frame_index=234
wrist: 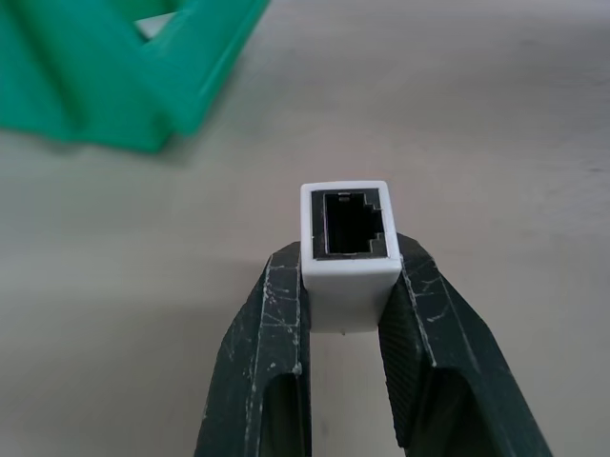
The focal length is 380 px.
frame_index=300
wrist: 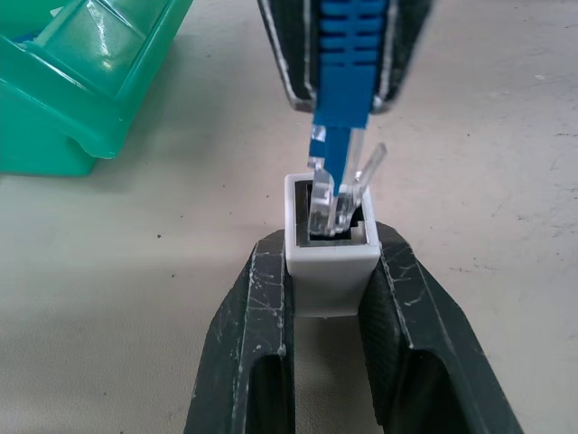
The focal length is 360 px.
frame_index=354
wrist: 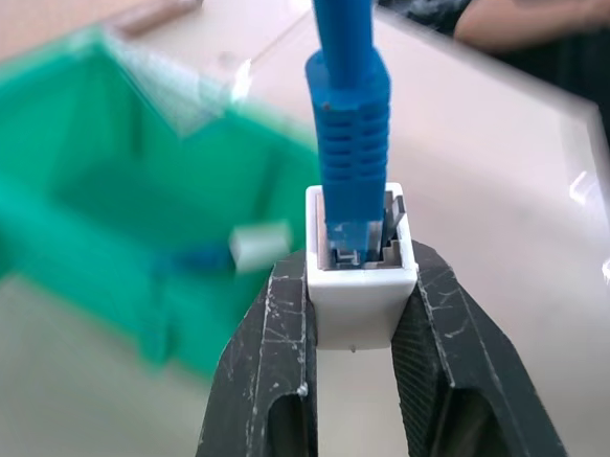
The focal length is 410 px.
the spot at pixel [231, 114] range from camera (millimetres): 217
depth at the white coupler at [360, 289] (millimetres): 70
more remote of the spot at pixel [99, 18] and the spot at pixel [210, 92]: spot at pixel [99, 18]
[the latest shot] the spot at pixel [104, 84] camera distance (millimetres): 221
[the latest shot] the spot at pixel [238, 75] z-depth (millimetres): 394
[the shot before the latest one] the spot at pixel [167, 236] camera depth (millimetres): 101
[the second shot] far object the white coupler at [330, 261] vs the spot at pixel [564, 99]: spot at pixel [564, 99]
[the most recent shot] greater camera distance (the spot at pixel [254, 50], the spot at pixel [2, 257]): spot at pixel [254, 50]
